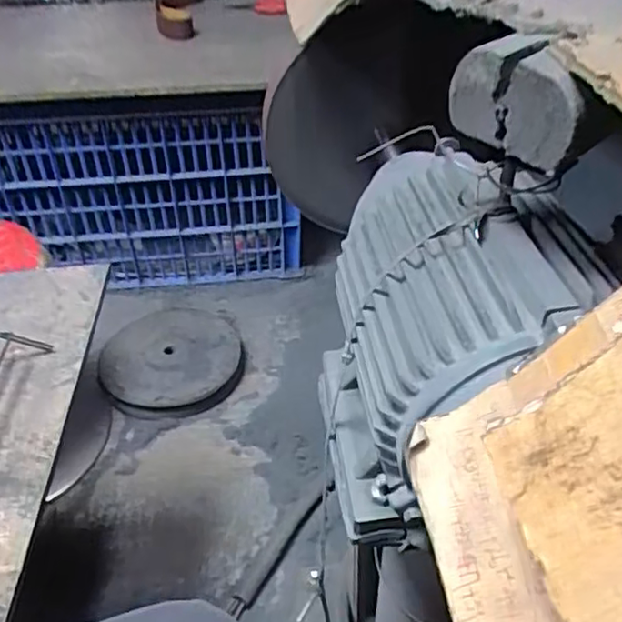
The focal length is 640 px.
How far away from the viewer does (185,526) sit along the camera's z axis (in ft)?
3.517

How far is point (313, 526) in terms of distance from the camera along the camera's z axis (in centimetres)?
105.2

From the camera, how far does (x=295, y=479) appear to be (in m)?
1.133

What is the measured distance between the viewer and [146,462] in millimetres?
1170

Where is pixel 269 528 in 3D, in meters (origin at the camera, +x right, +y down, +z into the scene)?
(-0.069, 0.361, 1.064)

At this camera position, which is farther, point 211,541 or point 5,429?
point 211,541

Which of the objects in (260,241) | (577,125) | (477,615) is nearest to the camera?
(477,615)

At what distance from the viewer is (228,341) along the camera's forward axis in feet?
4.582

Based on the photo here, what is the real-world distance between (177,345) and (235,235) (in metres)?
0.368

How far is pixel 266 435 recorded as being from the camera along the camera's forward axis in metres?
1.218

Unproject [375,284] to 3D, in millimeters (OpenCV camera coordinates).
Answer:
(47, -20, 473)

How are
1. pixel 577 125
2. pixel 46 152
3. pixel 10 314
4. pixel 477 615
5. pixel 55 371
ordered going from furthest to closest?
pixel 46 152, pixel 10 314, pixel 55 371, pixel 577 125, pixel 477 615

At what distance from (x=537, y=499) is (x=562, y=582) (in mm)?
23

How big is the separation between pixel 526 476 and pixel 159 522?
991 mm

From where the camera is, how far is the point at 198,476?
1.150 m

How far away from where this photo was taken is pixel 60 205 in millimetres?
1452

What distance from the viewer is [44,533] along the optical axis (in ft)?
3.551

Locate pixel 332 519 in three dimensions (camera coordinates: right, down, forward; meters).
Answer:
(0.035, 0.342, 1.053)

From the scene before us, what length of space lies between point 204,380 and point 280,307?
1.151ft

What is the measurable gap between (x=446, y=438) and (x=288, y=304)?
4.287ft

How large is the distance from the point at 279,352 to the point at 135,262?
44.5cm

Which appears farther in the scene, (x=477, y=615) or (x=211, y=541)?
(x=211, y=541)
